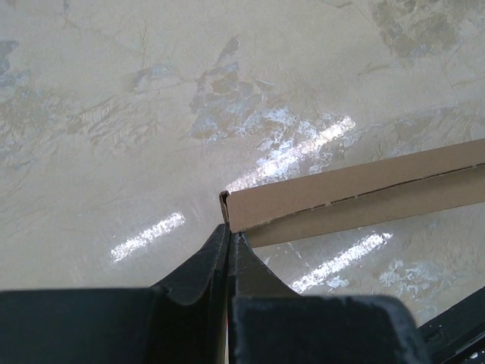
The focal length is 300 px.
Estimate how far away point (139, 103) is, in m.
0.302
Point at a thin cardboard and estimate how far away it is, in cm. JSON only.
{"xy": [442, 178], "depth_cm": 14.7}
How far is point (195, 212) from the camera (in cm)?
28.6
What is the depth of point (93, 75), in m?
0.307
